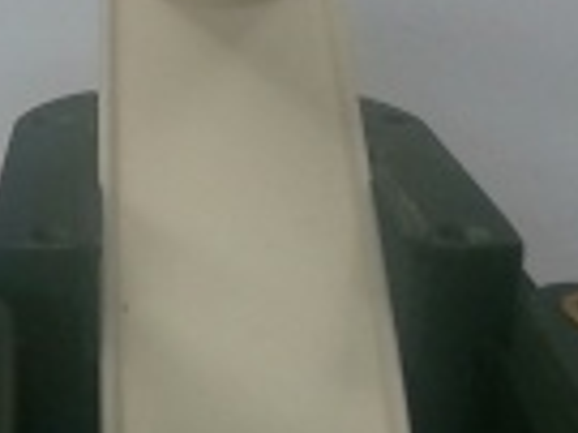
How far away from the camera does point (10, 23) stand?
25.0 cm

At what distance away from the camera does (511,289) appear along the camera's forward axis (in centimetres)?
8.2

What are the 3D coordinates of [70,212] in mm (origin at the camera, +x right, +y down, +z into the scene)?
(-20, 0, 82)

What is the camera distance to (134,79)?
9.2 cm

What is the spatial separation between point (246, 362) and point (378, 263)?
0.050 ft

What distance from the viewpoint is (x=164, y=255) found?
0.08 metres

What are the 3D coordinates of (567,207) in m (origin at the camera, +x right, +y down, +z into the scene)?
(0.053, -0.002, 0.193)

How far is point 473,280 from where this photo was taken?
81 mm

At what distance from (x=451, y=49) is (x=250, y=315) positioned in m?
0.15

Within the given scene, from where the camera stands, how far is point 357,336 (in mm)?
81

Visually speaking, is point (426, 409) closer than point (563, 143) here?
Yes

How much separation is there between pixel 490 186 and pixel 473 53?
0.120ft

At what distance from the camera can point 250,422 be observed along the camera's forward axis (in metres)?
0.08

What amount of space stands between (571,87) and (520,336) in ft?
0.46

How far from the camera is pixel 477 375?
84 mm

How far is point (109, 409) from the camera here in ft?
0.25

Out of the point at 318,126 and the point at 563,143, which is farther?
the point at 563,143

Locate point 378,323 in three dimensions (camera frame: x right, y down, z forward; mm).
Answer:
(7, 9, 82)
